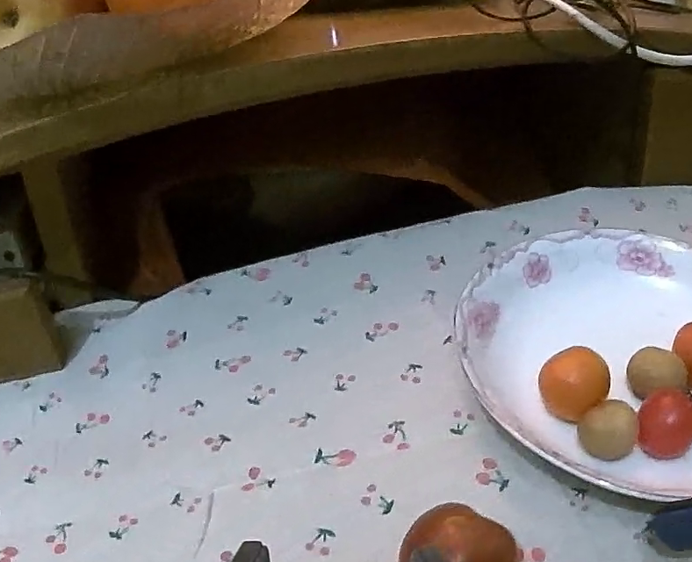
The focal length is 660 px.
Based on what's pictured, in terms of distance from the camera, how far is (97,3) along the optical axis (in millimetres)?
293

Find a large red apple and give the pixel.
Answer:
(461, 545)

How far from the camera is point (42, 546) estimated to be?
235 millimetres

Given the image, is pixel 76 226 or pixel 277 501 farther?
pixel 76 226

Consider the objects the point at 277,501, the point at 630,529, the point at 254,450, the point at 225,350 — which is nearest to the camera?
the point at 630,529

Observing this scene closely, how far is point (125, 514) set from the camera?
9.79 inches

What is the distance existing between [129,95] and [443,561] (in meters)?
0.263

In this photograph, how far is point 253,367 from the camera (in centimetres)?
32.1

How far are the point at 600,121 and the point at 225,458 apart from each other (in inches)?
14.77

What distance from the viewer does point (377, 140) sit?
43.6 cm

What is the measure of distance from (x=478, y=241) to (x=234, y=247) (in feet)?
0.548

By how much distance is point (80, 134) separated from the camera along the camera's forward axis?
0.979 ft

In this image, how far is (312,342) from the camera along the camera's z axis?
33.3cm

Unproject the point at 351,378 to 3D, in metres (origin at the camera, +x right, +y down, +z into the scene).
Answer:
(0.003, 0.046, 0.307)

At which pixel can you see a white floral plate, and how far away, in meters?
[596, 291], 0.331 meters

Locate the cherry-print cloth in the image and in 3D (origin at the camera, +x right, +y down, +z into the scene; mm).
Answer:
(201, 413), at (-68, 61, 297)

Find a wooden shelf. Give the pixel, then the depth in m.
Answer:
(245, 81), 0.319 m

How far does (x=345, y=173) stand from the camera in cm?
44.2

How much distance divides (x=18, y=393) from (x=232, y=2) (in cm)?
22.8

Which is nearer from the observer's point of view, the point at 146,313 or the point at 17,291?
the point at 17,291

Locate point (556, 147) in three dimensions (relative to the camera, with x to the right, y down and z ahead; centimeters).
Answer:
(17.2, -11.5, 51.8)
